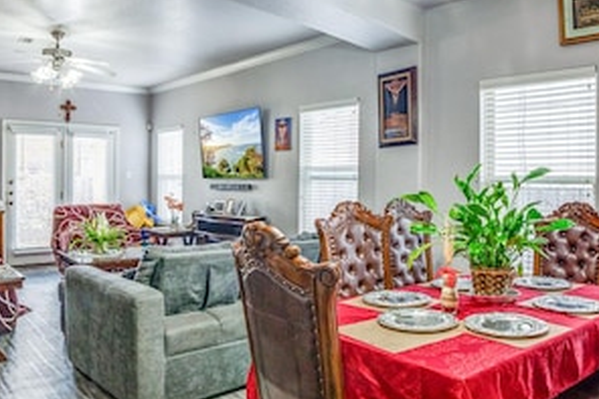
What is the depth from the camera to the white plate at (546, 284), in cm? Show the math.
Opposite edges: (514, 281), (572, 286)
Actual size parallel to the image plane: about 29.9 cm
Apparent size = sqrt((572 - 514)^2 + (286 - 281)^2) = 58 px
Focal length: about 570 px
Distance = focal length * actual size / apparent size = 570 * 29.9 / 58 = 293.8 cm
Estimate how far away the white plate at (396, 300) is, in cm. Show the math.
Opposite edges: (360, 299), (431, 299)
Actual size parallel to the image plane: about 31.2 cm
Apparent size = 431 - 360 = 71 px
Distance = focal length * actual size / apparent size = 570 * 31.2 / 71 = 250.5 cm
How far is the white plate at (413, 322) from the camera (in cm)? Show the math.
Opposite edges: (377, 321), (457, 321)
Actual size parallel to the image plane: about 29.6 cm
Apparent size = 457 - 377 = 80 px
Distance = focal length * actual size / apparent size = 570 * 29.6 / 80 = 210.9 cm
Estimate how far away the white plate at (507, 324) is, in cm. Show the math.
Opposite edges: (464, 322), (550, 329)
Actual size parallel to the image plane: about 31.5 cm
Apparent size = sqrt((550 - 464)^2 + (329 - 322)^2) = 86 px
Distance = focal length * actual size / apparent size = 570 * 31.5 / 86 = 208.8 cm
